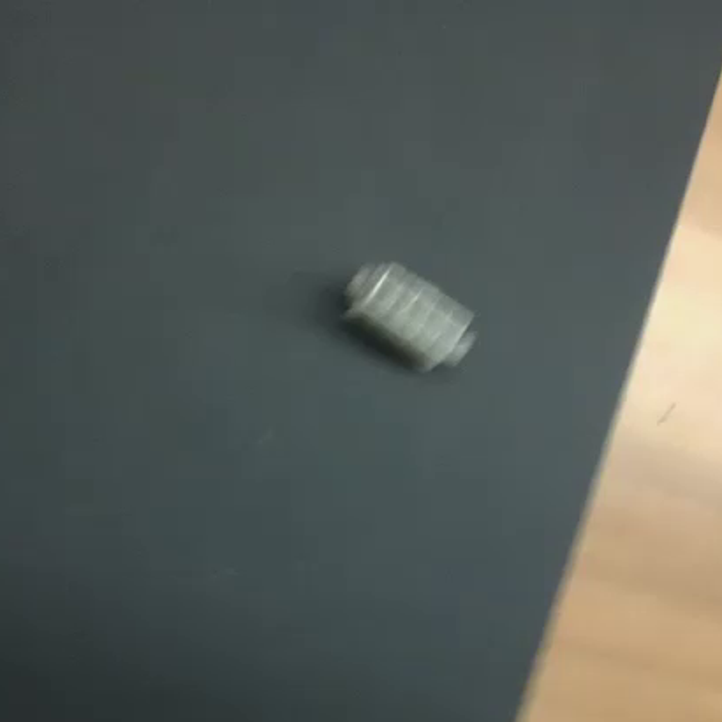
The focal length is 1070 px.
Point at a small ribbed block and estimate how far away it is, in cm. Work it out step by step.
Position in the image: (411, 316)
Endpoints: (352, 275), (464, 355)
Apparent span = √((464 − 352)² + (355 − 275)²) = 138 px
Real span ≈ 3.3 cm
Depth = focal length × real span ÷ apparent span = 1070 × 3.3 ÷ 138 = 25.6 cm
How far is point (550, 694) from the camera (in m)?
0.275
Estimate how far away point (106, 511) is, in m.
0.250
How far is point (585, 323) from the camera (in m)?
0.274
